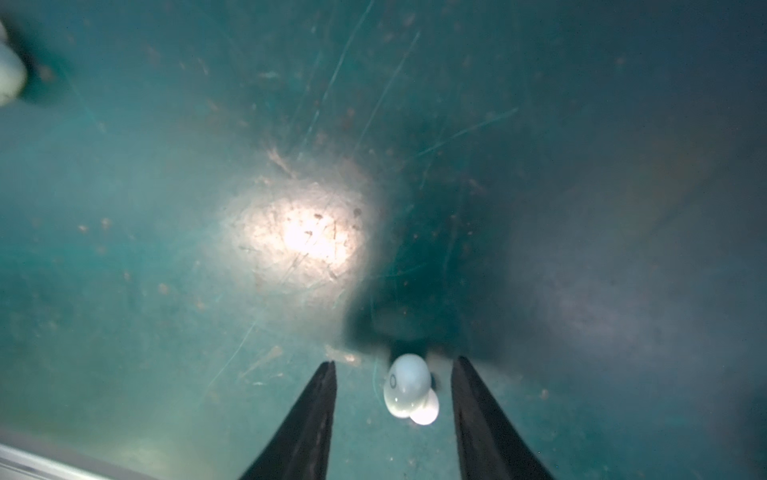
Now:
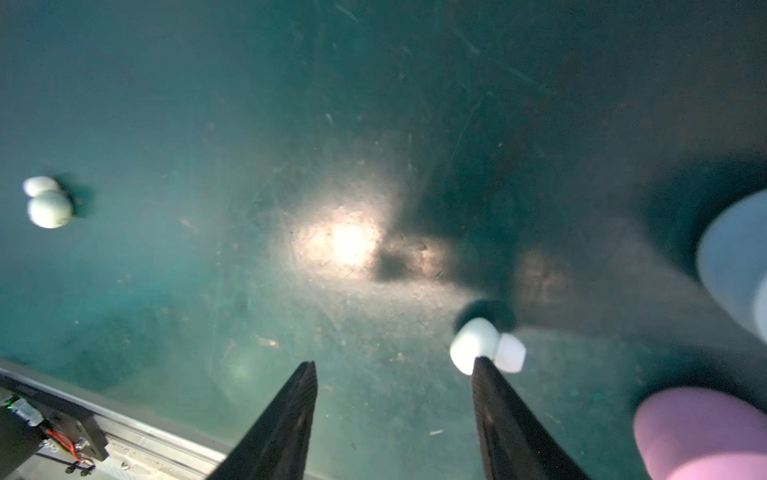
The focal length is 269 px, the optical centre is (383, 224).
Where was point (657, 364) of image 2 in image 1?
out of view
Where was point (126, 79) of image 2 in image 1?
out of view
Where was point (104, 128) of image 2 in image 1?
out of view
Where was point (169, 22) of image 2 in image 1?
out of view
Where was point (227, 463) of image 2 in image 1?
on the gripper
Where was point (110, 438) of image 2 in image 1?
out of view
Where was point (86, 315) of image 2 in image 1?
out of view
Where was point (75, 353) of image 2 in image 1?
out of view
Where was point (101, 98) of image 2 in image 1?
out of view
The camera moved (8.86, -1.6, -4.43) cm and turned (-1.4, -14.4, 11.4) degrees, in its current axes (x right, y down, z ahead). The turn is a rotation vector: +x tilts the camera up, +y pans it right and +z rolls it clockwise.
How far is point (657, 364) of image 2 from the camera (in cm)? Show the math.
In image 1: out of view, so can't triangulate
Estimated depth ≈ 9.7 cm
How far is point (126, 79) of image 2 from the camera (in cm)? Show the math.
In image 1: out of view, so can't triangulate
Estimated depth ≈ 11.8 cm
